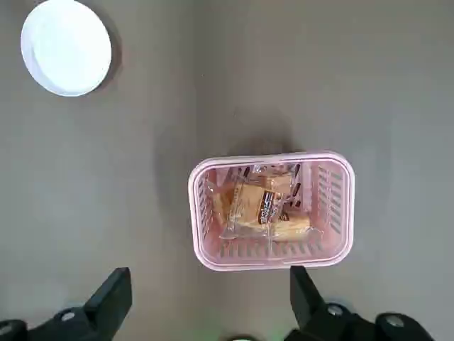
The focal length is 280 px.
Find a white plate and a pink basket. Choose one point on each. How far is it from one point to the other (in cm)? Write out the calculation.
White plate: pixel (65, 42), depth ≈ 56.3 cm
Pink basket: pixel (325, 195), depth ≈ 53.9 cm
Gap in the image plane ≈ 61.3 cm
Depth gap = 56.3 − 53.9 = 2.4 cm
Straight-line distance = √(gap in the image plane² + depth gap²) = √(61.3² + 2.4²) = 61.3 cm
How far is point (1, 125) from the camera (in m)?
0.602
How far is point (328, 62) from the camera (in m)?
0.555
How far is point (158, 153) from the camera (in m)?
0.603
